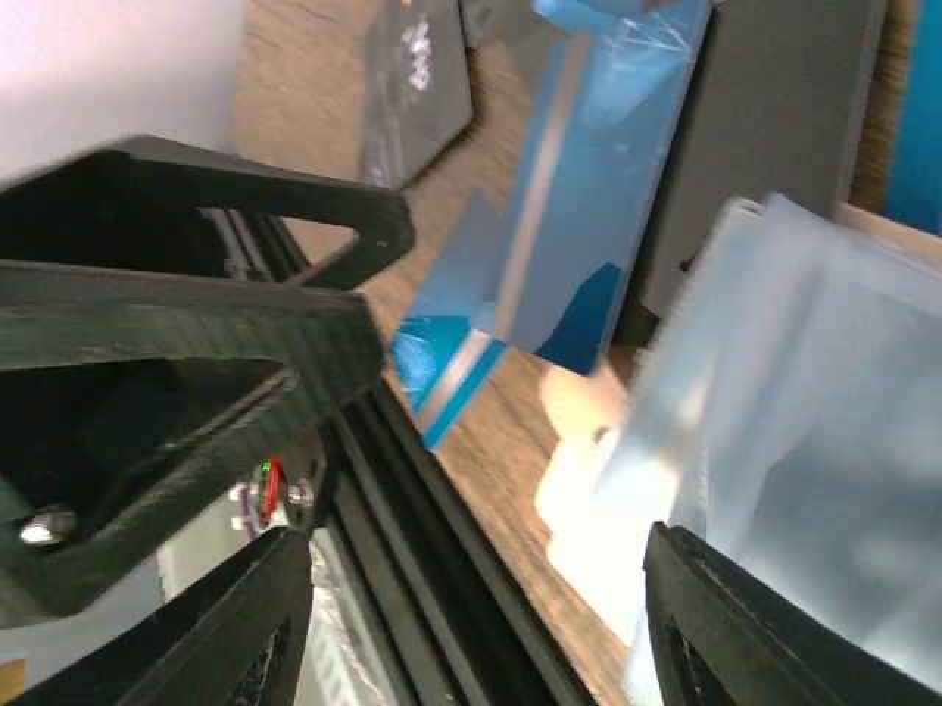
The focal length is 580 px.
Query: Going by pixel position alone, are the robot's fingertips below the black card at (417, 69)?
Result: Yes
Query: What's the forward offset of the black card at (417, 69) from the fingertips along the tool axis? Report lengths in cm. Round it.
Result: 18 centimeters
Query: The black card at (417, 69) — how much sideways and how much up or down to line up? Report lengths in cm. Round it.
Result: Left: 2 centimeters / up: 8 centimeters
